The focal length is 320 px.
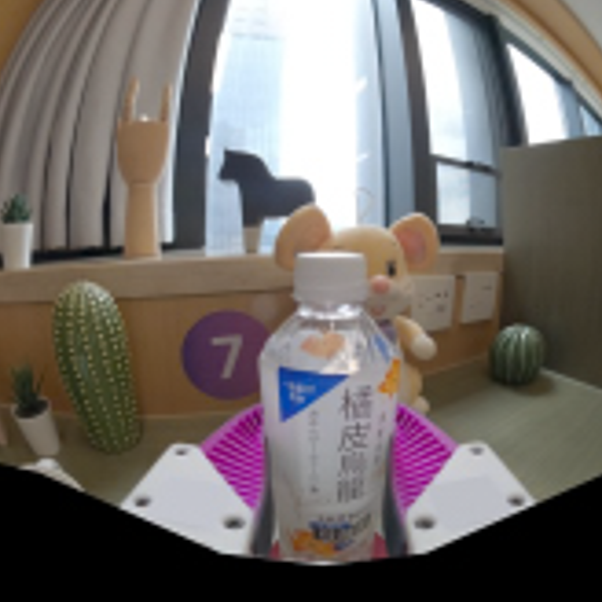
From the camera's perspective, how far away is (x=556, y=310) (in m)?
0.41

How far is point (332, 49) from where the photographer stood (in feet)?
3.11

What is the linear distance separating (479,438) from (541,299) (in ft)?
0.95

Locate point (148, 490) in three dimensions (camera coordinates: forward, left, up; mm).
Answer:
(74, 46, -57)

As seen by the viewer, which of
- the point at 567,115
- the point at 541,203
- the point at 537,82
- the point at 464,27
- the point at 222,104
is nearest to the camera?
the point at 541,203

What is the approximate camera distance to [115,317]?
285mm

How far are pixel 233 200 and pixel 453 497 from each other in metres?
0.94

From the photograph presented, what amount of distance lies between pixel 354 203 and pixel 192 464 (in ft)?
3.65

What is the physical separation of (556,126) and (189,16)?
7.394ft

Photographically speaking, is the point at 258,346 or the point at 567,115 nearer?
the point at 258,346

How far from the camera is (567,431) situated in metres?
0.26

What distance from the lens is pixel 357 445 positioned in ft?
0.35

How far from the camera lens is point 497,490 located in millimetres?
67

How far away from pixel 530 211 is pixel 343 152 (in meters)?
0.77

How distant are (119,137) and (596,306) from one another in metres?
0.77

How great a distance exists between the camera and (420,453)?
0.10 meters

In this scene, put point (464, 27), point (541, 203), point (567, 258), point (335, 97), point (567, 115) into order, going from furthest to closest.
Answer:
point (567, 115) → point (464, 27) → point (335, 97) → point (541, 203) → point (567, 258)

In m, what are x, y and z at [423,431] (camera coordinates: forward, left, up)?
(0.113, -0.047, -0.052)

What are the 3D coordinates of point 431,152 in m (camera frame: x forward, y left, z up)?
(1.025, -0.477, 0.544)

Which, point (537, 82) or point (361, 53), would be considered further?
point (537, 82)

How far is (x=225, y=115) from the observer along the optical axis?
0.86 metres

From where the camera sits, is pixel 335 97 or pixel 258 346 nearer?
pixel 258 346

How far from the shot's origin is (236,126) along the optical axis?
88.4 cm
